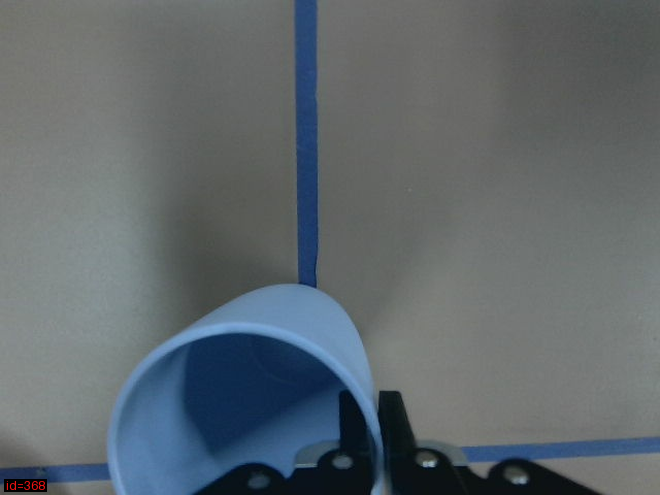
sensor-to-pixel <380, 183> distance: 23.5cm.
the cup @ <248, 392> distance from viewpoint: 21.7cm.
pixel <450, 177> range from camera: 23.6cm.
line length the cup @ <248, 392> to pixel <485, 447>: 14.0cm.
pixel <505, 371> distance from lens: 25.8cm.
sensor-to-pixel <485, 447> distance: 26.6cm.
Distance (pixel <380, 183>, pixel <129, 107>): 12.3cm.
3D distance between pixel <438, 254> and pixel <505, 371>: 7.6cm.
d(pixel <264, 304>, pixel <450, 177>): 11.4cm.
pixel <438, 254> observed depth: 24.3cm.
